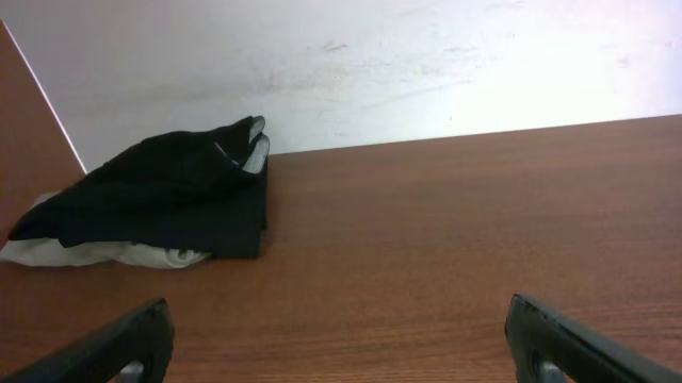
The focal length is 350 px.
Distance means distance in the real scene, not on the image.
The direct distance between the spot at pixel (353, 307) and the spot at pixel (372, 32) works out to 16.4 inches.
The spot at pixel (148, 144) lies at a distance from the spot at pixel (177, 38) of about 6.9 inches.
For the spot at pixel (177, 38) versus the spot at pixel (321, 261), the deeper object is the spot at pixel (177, 38).
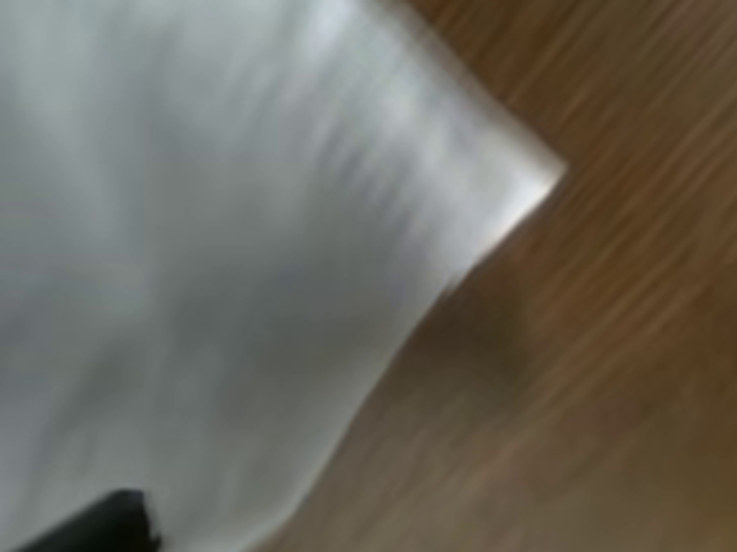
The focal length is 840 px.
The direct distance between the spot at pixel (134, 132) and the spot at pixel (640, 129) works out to 2.6 inches.
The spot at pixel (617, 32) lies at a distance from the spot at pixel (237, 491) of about 3.9 inches.
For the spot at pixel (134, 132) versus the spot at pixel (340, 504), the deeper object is the spot at pixel (340, 504).
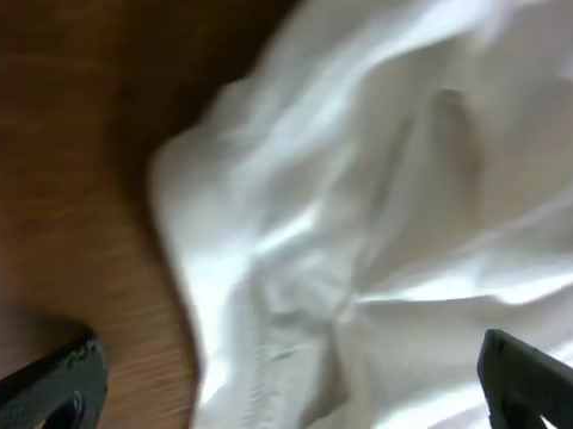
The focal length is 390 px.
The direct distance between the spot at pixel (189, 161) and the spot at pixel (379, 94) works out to 2.3 inches.
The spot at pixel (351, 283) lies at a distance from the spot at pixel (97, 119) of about 3.5 inches.
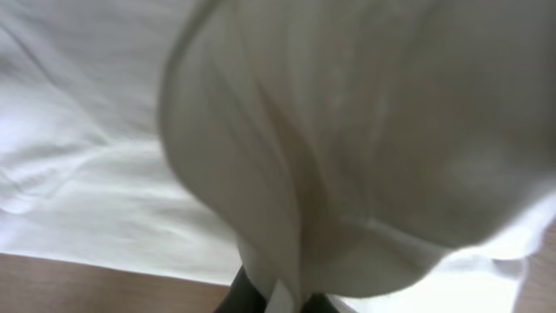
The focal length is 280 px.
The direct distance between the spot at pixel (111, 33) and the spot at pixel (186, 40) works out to 1.7 inches.
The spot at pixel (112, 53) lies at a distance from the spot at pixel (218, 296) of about 6.6 inches.
